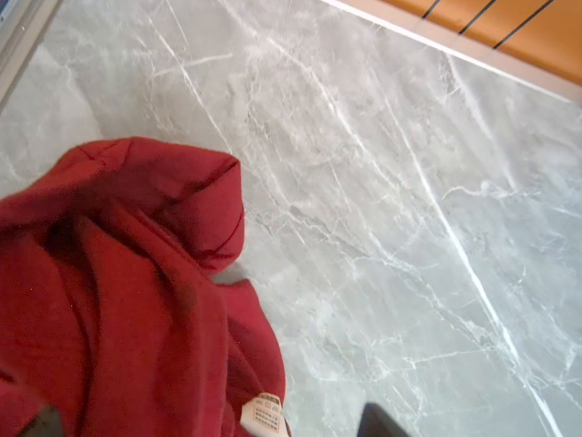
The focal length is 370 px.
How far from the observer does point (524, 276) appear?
0.318 m

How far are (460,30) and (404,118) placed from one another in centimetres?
13.0

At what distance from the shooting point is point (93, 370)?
120 mm

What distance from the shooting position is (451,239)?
306 mm

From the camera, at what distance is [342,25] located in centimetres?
32.4

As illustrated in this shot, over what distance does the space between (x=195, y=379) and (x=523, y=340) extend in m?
0.261

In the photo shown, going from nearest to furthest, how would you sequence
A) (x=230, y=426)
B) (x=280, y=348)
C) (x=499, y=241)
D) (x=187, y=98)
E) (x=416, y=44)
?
(x=230, y=426), (x=280, y=348), (x=187, y=98), (x=499, y=241), (x=416, y=44)

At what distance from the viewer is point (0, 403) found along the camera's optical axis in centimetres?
11.8

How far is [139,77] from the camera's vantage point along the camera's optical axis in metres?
0.258

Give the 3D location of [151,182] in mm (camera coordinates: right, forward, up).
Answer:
(-70, 176, 17)

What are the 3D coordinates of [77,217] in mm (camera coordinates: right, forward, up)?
(-97, 153, 0)

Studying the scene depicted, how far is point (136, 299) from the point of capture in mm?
141

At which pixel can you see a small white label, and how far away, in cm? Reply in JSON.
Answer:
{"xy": [263, 421], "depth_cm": 17.6}

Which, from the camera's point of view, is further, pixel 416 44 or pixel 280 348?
pixel 416 44

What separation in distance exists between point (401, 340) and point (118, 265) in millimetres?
202

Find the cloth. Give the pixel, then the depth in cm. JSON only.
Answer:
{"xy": [108, 291], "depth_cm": 13.5}

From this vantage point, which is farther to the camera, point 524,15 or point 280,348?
point 524,15

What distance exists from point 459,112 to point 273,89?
157 millimetres

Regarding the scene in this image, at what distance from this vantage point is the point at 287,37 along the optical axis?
1.003 feet
